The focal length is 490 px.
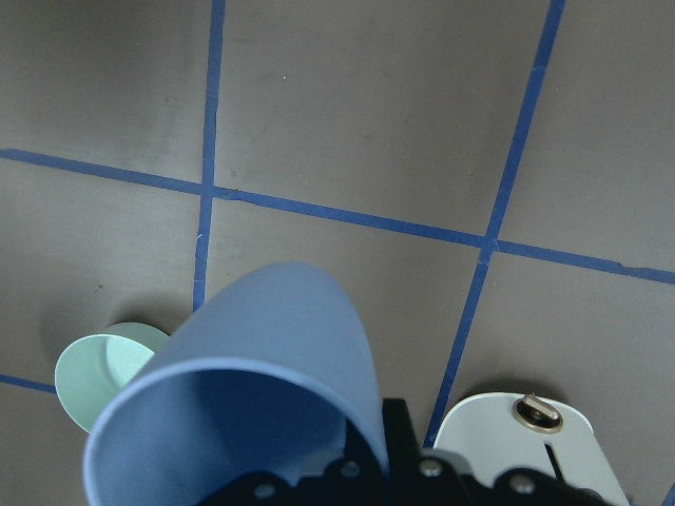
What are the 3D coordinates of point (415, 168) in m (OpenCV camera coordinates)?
(0.059, -0.066, 0.384)

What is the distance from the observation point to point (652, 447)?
1.473 ft

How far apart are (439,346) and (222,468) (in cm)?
29.7

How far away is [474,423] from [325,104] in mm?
281

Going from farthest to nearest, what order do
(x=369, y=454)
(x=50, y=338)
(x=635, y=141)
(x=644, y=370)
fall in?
1. (x=50, y=338)
2. (x=644, y=370)
3. (x=635, y=141)
4. (x=369, y=454)

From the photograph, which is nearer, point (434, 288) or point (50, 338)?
point (434, 288)

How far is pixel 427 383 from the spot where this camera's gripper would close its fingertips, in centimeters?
30.4

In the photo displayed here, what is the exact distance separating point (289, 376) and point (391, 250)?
30.0cm

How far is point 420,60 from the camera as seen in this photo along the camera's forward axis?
35.6cm

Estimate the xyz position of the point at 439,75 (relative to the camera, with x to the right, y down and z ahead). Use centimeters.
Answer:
(7.3, -13.0, 35.8)

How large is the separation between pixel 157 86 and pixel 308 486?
13.93 inches

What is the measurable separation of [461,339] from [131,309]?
0.991 ft

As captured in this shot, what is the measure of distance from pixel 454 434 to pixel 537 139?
248 mm

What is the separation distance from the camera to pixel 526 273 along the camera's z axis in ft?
1.325

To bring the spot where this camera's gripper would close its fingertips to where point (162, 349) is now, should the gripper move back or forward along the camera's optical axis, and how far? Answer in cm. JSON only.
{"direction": "back", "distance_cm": 2.7}

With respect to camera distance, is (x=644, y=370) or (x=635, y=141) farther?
(x=644, y=370)

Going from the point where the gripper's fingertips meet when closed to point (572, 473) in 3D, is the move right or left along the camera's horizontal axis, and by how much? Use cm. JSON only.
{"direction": "right", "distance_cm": 15.0}

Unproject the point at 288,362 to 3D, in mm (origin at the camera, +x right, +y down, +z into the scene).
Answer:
(-12, 26, 118)

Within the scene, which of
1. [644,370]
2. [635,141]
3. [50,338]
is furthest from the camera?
[50,338]

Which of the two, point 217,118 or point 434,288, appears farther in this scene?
point 434,288

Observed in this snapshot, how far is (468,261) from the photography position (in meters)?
0.406

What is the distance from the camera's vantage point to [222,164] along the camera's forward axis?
0.398 meters

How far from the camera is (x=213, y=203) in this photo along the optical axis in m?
0.411

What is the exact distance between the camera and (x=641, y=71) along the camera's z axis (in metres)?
0.344

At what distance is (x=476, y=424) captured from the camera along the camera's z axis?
39.8cm

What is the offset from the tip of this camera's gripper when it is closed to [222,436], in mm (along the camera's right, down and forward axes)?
(-54, 9, 17)

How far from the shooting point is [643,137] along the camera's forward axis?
35.8cm
